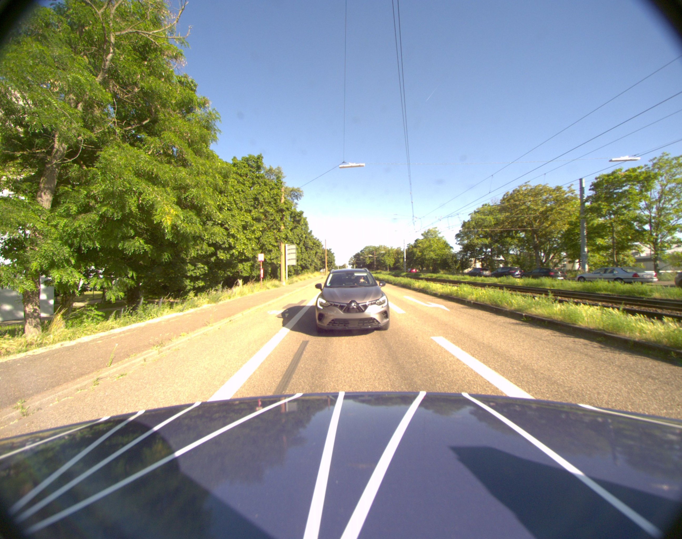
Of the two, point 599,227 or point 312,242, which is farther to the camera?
point 312,242

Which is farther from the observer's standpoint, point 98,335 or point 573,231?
point 573,231

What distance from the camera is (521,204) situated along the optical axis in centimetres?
3281

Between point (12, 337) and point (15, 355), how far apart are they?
37.1ft

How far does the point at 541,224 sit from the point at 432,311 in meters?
34.3

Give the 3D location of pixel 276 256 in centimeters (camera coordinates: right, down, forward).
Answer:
(-642, -153, 2334)

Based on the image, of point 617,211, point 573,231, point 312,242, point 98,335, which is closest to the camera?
point 98,335

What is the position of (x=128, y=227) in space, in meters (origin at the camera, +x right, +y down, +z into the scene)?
(-6.03, -1.25, 6.75)

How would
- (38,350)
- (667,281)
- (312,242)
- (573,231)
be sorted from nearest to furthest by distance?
(38,350) < (667,281) < (573,231) < (312,242)

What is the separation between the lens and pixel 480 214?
138ft

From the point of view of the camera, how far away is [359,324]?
5188 millimetres

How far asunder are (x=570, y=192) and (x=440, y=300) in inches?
1323

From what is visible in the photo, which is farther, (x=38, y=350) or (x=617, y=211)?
(x=617, y=211)

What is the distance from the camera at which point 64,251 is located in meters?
5.97

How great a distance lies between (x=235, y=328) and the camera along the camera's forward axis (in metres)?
7.46

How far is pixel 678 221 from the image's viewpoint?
22.2 meters

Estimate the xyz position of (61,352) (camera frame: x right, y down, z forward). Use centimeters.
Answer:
(-617, 176, 526)

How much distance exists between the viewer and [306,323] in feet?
25.4

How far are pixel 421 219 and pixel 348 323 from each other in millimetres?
22804

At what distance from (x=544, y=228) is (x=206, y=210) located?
129 ft

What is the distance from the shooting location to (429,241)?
230ft

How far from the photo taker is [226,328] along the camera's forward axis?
747cm

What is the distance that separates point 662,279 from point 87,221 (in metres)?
35.3
